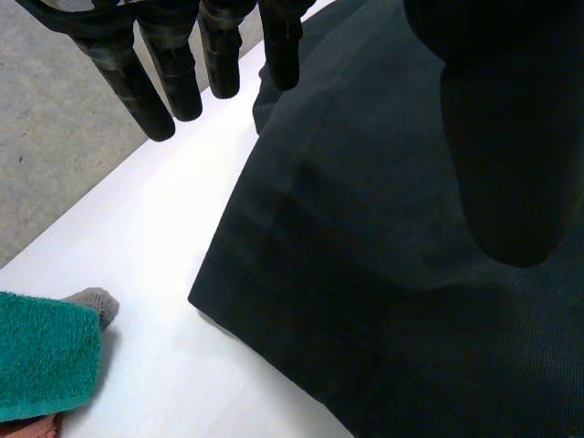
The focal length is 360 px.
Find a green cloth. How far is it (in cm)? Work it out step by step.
Pixel: (49, 337)
Endpoints: (50, 299), (50, 412)
Apparent size = 412 - 299 = 113 px
Real size: about 6.7 cm
Distance = focal length * real size / apparent size = 360 * 6.7 / 113 = 21.3 cm
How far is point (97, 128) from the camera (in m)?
0.594
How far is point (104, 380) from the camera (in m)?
0.242
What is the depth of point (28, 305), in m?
0.222
